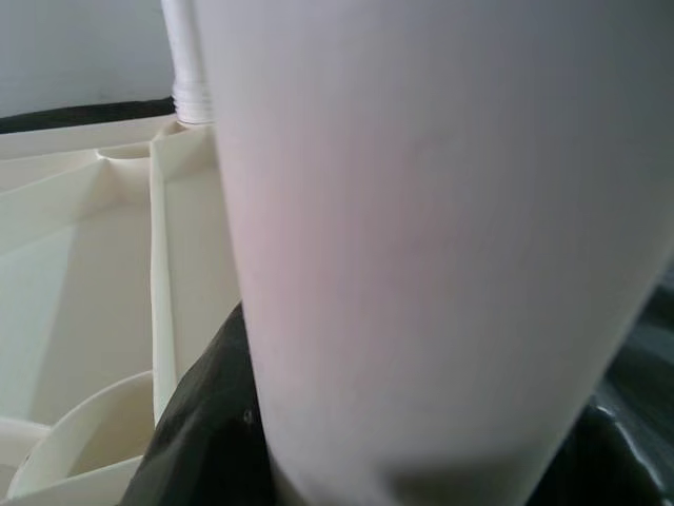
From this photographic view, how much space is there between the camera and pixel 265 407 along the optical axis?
0.200 ft

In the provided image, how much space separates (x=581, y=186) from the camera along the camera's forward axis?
45mm

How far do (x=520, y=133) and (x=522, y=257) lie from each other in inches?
0.54

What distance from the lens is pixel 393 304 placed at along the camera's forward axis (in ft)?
0.17

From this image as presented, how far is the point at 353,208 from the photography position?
0.05 m

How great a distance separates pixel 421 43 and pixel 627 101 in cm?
2.1

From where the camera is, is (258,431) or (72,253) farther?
(72,253)

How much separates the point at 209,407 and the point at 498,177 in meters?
0.05

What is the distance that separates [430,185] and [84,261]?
24.6 centimetres

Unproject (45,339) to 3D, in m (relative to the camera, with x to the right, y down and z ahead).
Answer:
(-0.136, 0.043, 0.198)

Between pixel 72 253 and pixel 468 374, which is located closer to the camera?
pixel 468 374

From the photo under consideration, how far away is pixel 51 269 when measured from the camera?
237mm

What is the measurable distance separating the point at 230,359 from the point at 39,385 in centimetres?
15.7

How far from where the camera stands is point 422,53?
41 millimetres

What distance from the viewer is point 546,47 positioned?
0.04 m

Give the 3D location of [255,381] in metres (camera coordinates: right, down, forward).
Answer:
(-0.012, 0.020, 0.063)

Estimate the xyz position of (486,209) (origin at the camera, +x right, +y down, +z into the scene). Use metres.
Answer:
(0.016, -0.004, 0.045)

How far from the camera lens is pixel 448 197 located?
4.5cm

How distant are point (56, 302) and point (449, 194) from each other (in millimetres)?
237

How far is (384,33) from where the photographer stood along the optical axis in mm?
41

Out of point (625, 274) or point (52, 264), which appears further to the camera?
point (52, 264)
